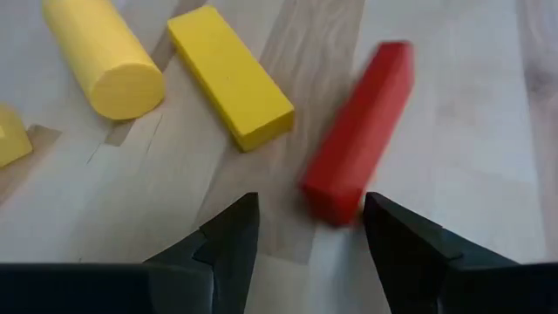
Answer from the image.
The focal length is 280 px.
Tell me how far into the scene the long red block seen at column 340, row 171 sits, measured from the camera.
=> ~9.8 cm.
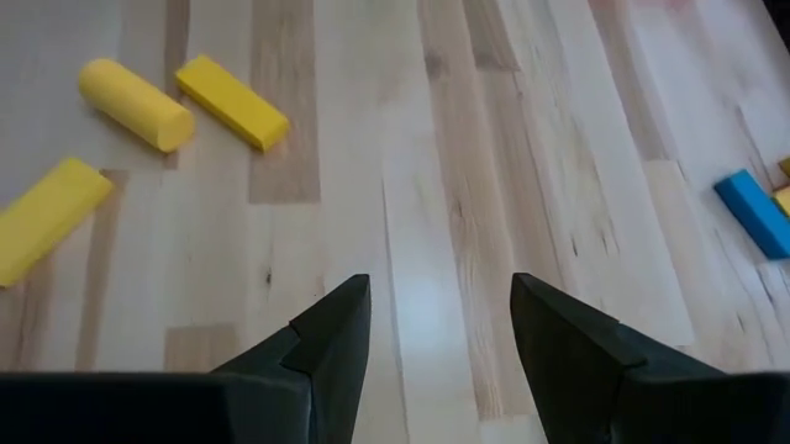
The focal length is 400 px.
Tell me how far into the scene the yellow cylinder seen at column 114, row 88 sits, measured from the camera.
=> ~23.6 cm.
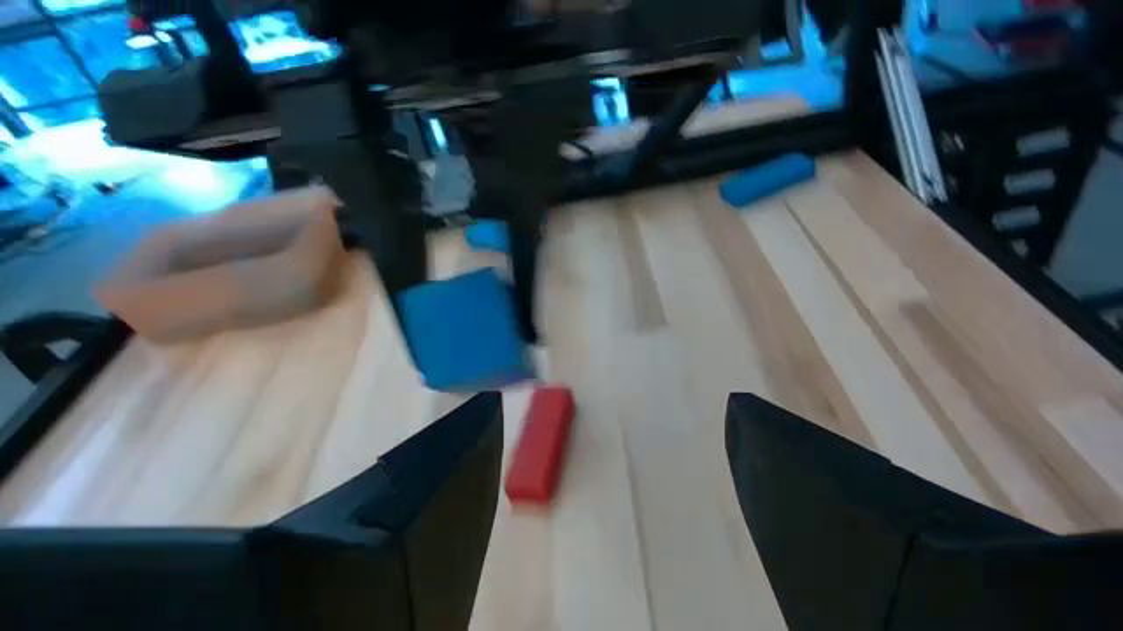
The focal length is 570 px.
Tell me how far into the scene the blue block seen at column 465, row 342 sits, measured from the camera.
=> ~15.7 cm.
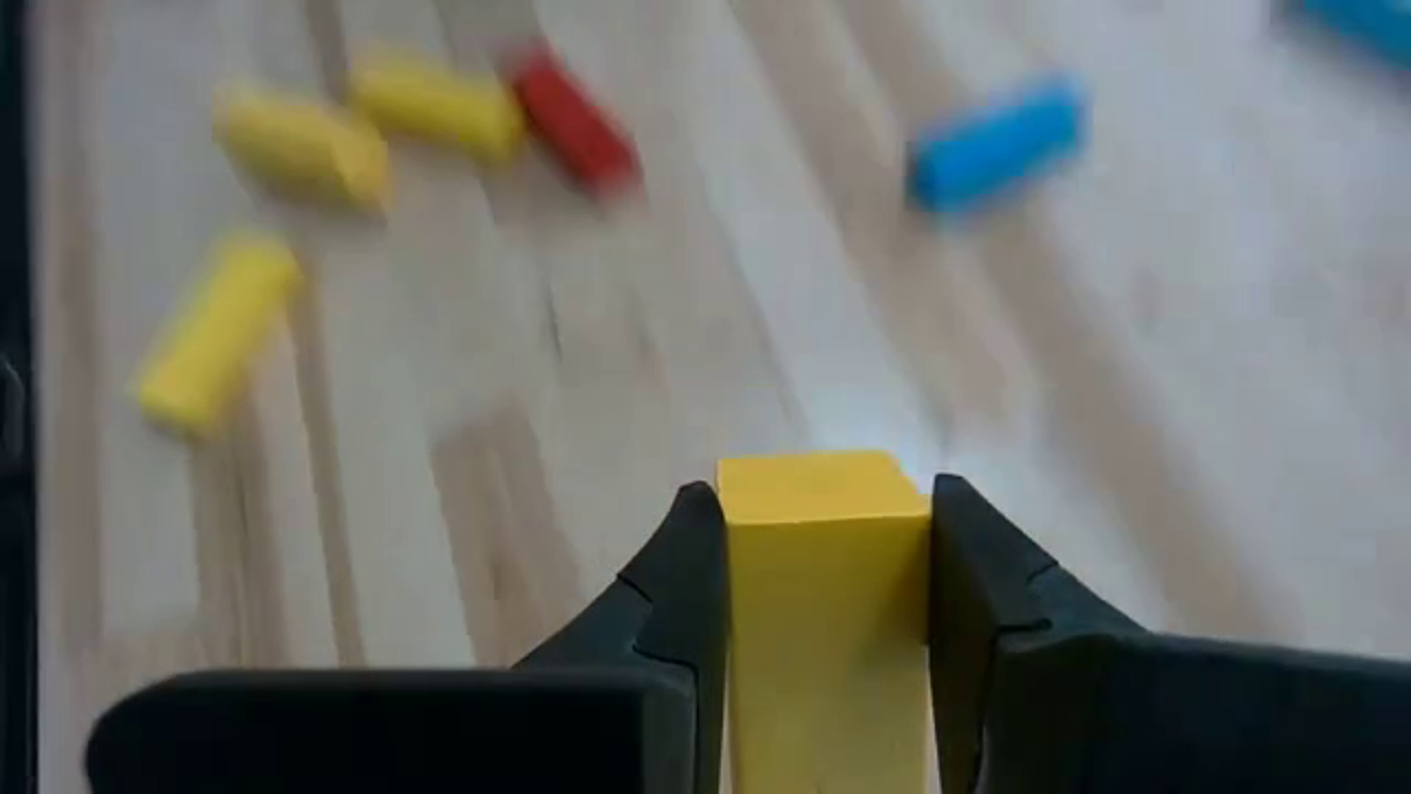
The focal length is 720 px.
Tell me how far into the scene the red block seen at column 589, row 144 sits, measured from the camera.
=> ~29.6 cm.
